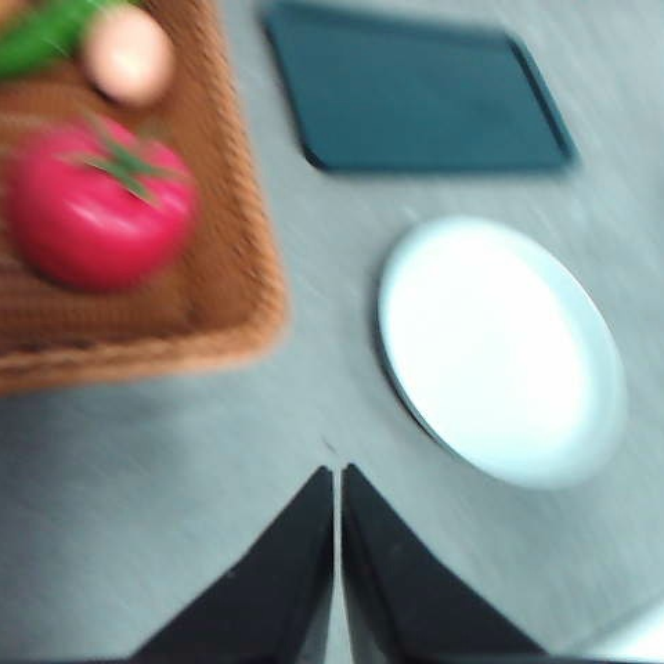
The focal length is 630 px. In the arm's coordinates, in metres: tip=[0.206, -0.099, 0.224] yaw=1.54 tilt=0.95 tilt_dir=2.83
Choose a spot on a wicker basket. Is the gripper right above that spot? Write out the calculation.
Wicker basket: pixel (248, 277)
Where the gripper would land: (177, 616)
Offset right in the picture: about 0.004 m
Offset up in the picture: about 0.147 m
Picture right, in the arm's axes = (cos(yaw), sin(yaw)) = (cos(1.54), sin(1.54)) = (0.031, 1.000)
Picture up, in the arm's axes = (-sin(yaw), cos(yaw)) = (-1.000, 0.031)
Move = offset right * picture right + offset up * picture up = 0.004 * (0.031, 1.000) + 0.147 * (-1.000, 0.031) = (-0.147, 0.009) m
New position = tip + move = (0.206, -0.099) + (-0.147, 0.009) = (0.059, -0.090) m
Distance to move = sqrt((-0.147)^2 + 0.009^2) = 0.147 m
Lined up (within 0.02 m)? 0.147 >= 0.02, so no
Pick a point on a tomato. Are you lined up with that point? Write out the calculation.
Tomato: pixel (97, 204)
Where the gripper would land: (177, 616)
Offset right in the picture: about -0.068 m
Offset up in the picture: about 0.147 m
Picture right, in the arm's axes = (cos(yaw), sin(yaw)) = (cos(1.54), sin(1.54)) = (0.031, 1.000)
Picture up, in the arm's axes = (-sin(yaw), cos(yaw)) = (-1.000, 0.031)
Move = offset right * picture right + offset up * picture up = -0.068 * (0.031, 1.000) + 0.147 * (-1.000, 0.031) = (-0.149, -0.063) m
New position = tip + move = (0.206, -0.099) + (-0.149, -0.063) = (0.057, -0.162) m
Distance to move = sqrt((-0.149)^2 + (-0.063)^2) = 0.162 m
Lined up (within 0.02 m)? 0.162 >= 0.02, so no
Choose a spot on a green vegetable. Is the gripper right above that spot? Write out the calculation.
Green vegetable: pixel (8, 50)
Where the gripper would land: (177, 616)
Offset right in the picture: about -0.132 m
Offset up in the picture: about 0.264 m
Picture right, in the arm's axes = (cos(yaw), sin(yaw)) = (cos(1.54), sin(1.54)) = (0.031, 1.000)
Picture up, in the arm's axes = (-sin(yaw), cos(yaw)) = (-1.000, 0.031)
Move = offset right * picture right + offset up * picture up = -0.132 * (0.031, 1.000) + 0.264 * (-1.000, 0.031) = (-0.268, -0.124) m
New position = tip + move = (0.206, -0.099) + (-0.268, -0.124) = (-0.062, -0.223) m
Distance to move = sqrt((-0.268)^2 + (-0.124)^2) = 0.295 m
Lined up (within 0.02 m)? 0.295 >= 0.02, so no
